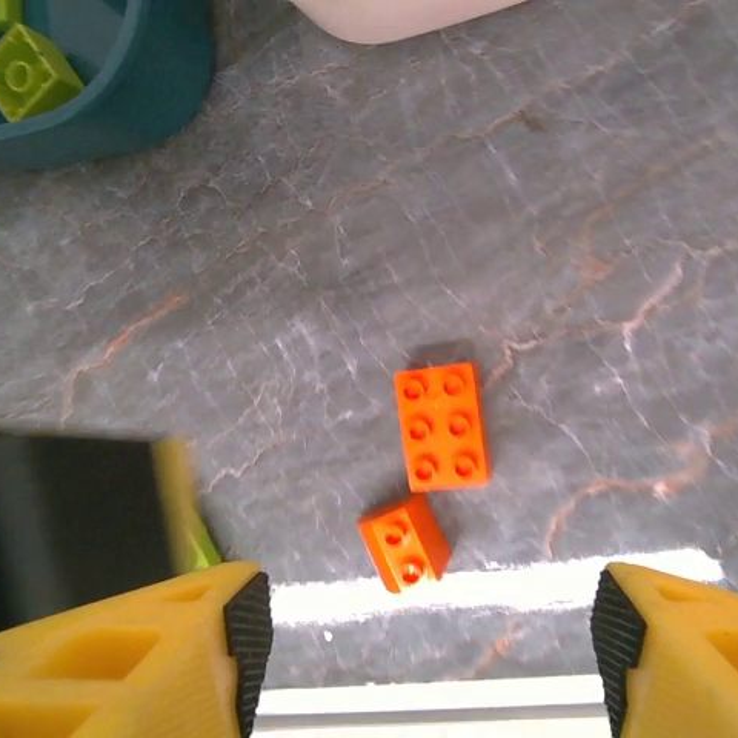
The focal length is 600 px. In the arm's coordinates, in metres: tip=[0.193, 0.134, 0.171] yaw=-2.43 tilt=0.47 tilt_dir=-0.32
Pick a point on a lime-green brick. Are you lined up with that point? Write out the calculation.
Lime-green brick: at (25, 73)
Spot straight below the gripper: (528, 430)
Error right in the image ≈ -0.227 m
Error up in the image ≈ 0.158 m
Image right, in the arm's axes = (cos(yaw), sin(yaw)) = (cos(-2.43), sin(-2.43)) = (-0.757, -0.653)
Image up, in the arm's axes = (-sin(yaw), cos(yaw)) = (0.653, -0.757)
Move = error right * image right + error up * image up = -0.227 * (-0.757, -0.653) + 0.158 * (0.653, -0.757) = (0.275, 0.029) m
New position = tip + move = (0.193, 0.134) + (0.275, 0.029) = (0.468, 0.163) m
Distance to move = sqrt(0.275^2 + 0.029^2) = 0.277 m
Lined up (within 0.02 m)? 0.277 >= 0.02, so no
